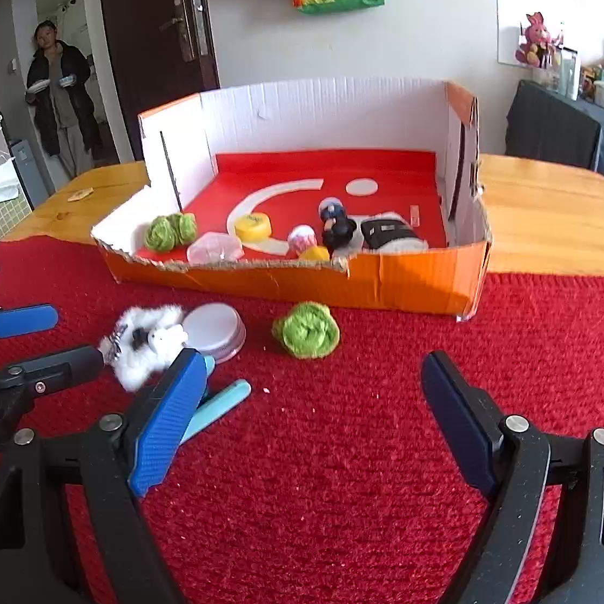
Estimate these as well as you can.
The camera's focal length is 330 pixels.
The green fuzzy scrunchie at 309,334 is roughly 27mm across.
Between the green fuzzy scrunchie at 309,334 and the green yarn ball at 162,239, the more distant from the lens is the green yarn ball.
